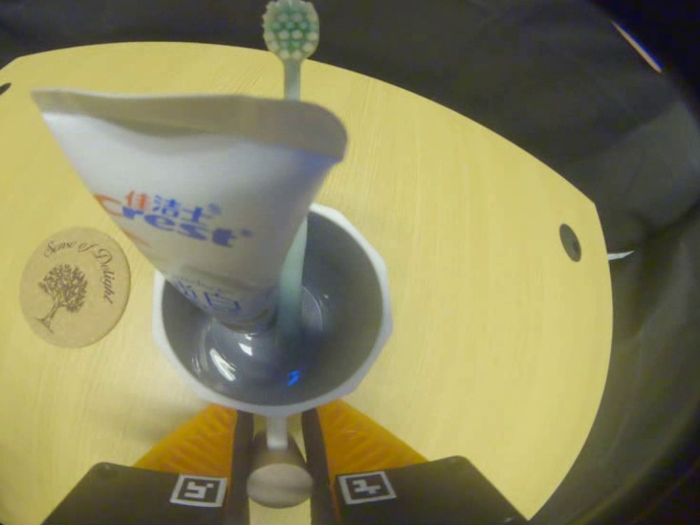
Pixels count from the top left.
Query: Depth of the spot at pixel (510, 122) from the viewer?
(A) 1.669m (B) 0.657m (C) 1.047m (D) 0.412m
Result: D
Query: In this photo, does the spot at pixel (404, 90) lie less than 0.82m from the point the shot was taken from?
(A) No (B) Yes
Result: B
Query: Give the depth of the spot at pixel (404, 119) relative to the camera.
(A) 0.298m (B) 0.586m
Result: A
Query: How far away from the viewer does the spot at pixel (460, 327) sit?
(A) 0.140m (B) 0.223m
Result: B
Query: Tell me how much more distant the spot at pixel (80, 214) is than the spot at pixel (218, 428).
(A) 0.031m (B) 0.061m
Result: B
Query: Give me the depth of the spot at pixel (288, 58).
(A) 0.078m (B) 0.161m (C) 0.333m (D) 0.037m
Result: A
